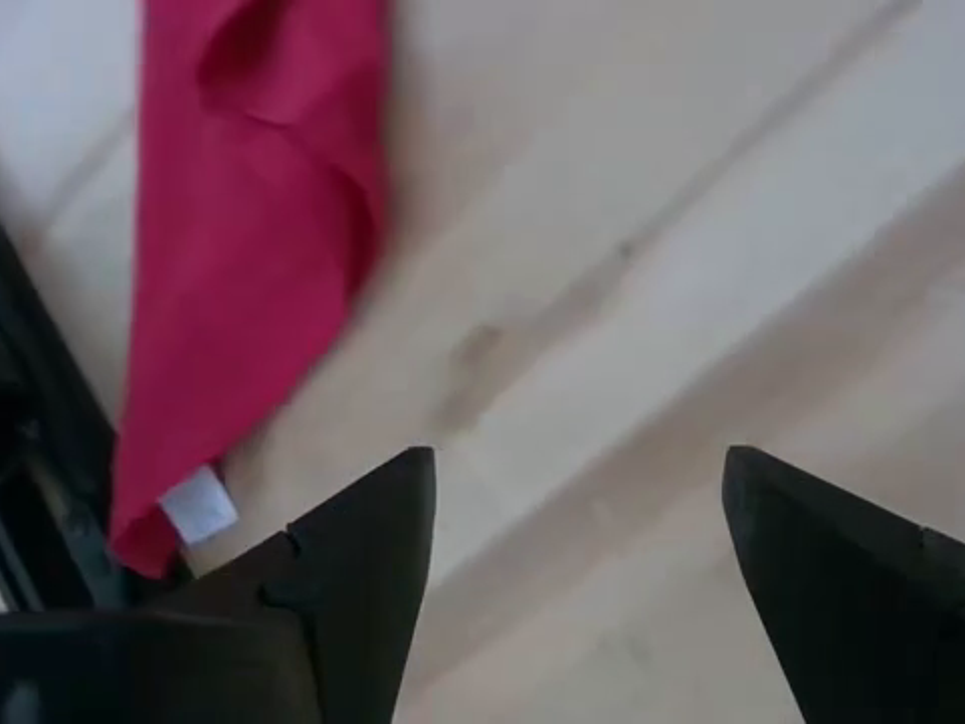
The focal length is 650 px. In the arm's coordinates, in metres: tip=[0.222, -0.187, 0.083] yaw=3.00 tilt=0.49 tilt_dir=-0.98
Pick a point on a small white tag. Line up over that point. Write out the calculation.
Small white tag: at (196, 503)
Going straight down, the gripper lands at: (665, 431)
Error right in the picture: about -0.188 m
Error up in the picture: about -0.034 m
Picture right, in the arm's axes = (cos(yaw), sin(yaw)) = (cos(3.00), sin(3.00)) = (-0.990, 0.141)
Picture up, in the arm's axes = (-sin(yaw), cos(yaw)) = (-0.141, -0.990)
Move = error right * picture right + error up * picture up = -0.188 * (-0.990, 0.141) + (-0.034) * (-0.141, -0.990) = (0.191, 0.007) m
Goal = tip + move = (0.222, -0.187) + (0.191, 0.007) = (0.413, -0.180) m
Distance to move = sqrt(0.191^2 + 0.007^2) = 0.191 m
Already lined up (within 0.02 m)? 0.191 >= 0.02, so no
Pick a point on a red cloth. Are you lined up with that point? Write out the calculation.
Red cloth: at (264, 83)
Going straight down, the gripper lands at: (665, 431)
Error right in the picture: about -0.136 m
Error up in the picture: about 0.121 m
Picture right, in the arm's axes = (cos(yaw), sin(yaw)) = (cos(3.00), sin(3.00)) = (-0.990, 0.141)
Picture up, in the arm's axes = (-sin(yaw), cos(yaw)) = (-0.141, -0.990)
Move = error right * picture right + error up * picture up = -0.136 * (-0.990, 0.141) + 0.121 * (-0.141, -0.990) = (0.118, -0.139) m
Goal = tip + move = (0.222, -0.187) + (0.118, -0.139) = (0.340, -0.326) m
Distance to move = sqrt(0.118^2 + (-0.139)^2) = 0.182 m
Lined up (within 0.02 m)? 0.182 >= 0.02, so no
